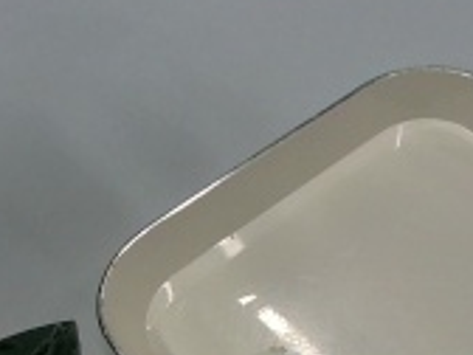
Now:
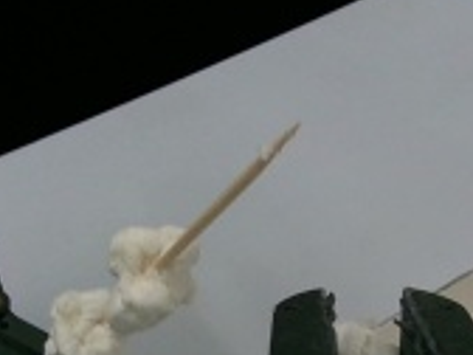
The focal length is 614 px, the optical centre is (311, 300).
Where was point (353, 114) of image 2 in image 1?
out of view
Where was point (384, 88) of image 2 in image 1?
out of view
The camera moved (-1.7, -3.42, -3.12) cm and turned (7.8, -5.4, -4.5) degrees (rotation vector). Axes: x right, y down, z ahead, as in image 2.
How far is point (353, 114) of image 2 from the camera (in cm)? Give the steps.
Match in image 1: out of view, so can't triangulate
Estimated depth ~ 40.3 cm
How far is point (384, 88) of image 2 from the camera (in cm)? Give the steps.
Match in image 1: out of view, so can't triangulate
Estimated depth ~ 41.9 cm
